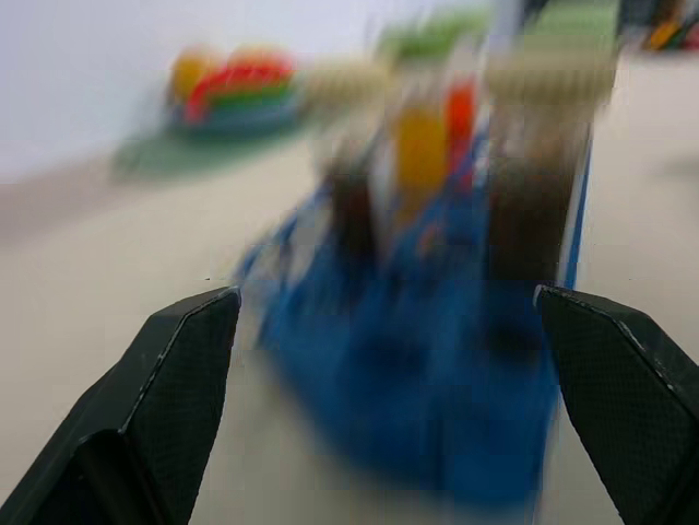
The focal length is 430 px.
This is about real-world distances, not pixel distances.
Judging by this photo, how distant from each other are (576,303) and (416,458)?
81 millimetres

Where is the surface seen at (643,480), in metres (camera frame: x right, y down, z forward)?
(0.045, 0.033, 0.065)

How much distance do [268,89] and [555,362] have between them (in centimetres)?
47.1

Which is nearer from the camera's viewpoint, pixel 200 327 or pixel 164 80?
pixel 200 327

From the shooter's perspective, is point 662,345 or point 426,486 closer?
point 662,345

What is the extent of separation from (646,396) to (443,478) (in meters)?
0.09

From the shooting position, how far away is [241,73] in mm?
507

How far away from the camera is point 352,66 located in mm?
159

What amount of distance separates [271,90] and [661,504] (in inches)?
19.87

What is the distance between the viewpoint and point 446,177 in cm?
24.1

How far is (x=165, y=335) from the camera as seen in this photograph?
0.228 ft

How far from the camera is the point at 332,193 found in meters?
0.19

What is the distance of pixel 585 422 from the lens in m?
0.08

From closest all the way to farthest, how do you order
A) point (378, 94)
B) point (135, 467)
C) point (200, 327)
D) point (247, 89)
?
point (135, 467)
point (200, 327)
point (378, 94)
point (247, 89)

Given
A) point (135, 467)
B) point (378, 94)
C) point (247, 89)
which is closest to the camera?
point (135, 467)

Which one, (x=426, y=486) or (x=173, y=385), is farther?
(x=426, y=486)

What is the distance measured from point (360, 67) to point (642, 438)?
0.14m

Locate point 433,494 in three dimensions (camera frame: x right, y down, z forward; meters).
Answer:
(0.026, 0.071, 0.134)

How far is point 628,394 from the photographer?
0.225 ft

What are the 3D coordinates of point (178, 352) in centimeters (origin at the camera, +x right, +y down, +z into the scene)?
(-2.8, 1.4, 7.0)

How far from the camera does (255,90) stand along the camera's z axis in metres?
0.48

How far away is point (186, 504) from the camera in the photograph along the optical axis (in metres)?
0.07

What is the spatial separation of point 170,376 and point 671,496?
0.07 metres
